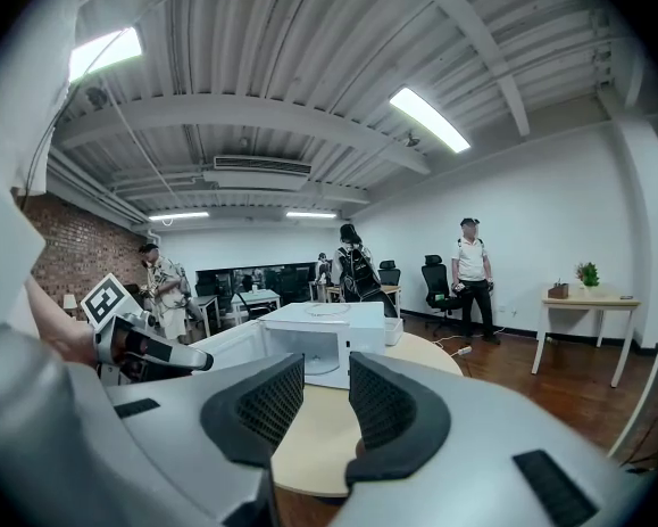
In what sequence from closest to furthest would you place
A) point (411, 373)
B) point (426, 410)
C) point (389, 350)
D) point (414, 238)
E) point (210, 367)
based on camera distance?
point (426, 410) < point (411, 373) < point (210, 367) < point (389, 350) < point (414, 238)

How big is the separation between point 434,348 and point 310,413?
62.6 centimetres

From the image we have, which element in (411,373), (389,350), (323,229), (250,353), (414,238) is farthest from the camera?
(323,229)

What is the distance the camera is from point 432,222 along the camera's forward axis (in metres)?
2.823

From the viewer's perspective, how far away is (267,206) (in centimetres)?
420.0

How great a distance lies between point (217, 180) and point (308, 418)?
3.191 metres

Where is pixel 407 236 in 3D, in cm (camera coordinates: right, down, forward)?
(163.9, -57.9, 334.3)

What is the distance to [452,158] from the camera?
2.265 meters

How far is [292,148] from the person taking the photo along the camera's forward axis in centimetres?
240.6

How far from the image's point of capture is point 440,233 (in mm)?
2708

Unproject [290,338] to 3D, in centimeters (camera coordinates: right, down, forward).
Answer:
(-15.9, 30.6, 64.8)

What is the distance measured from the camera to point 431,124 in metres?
1.224

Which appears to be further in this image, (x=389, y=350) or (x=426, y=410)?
(x=389, y=350)

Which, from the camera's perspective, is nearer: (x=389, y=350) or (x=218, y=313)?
(x=389, y=350)

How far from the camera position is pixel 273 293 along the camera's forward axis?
3.111 m

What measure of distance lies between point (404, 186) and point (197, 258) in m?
5.124

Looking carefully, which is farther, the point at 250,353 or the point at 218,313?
the point at 218,313

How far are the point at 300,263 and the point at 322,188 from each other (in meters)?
2.135

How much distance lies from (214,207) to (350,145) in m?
3.475

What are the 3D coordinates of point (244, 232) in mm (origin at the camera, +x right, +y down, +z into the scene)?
(-2201, -813, 4170)

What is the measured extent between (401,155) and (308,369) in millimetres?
3067

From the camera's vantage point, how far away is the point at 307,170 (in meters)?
2.625

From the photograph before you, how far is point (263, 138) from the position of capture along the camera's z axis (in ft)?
6.770
